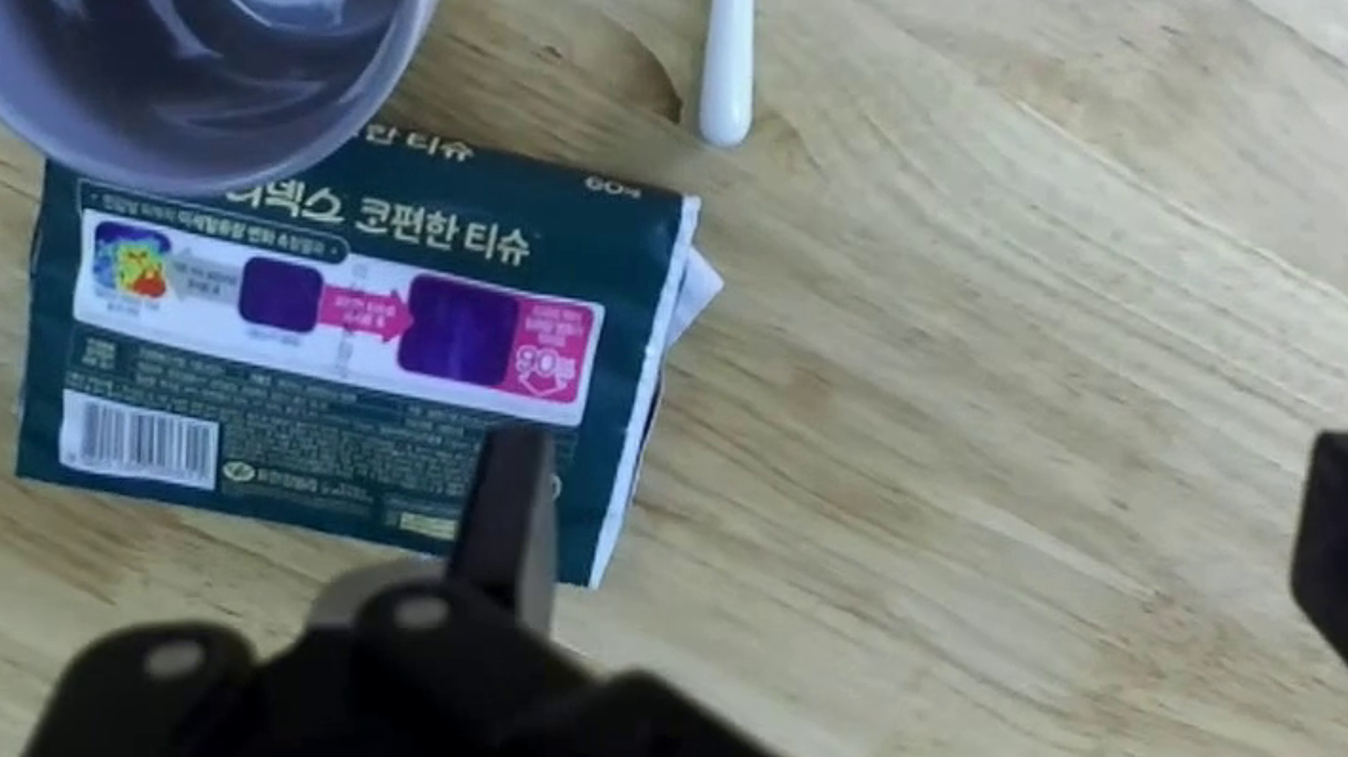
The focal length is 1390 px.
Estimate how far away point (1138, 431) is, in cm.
40.1
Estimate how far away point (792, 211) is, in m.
0.378
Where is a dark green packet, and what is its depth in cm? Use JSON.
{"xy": [291, 331], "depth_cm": 35.0}
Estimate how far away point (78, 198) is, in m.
0.342
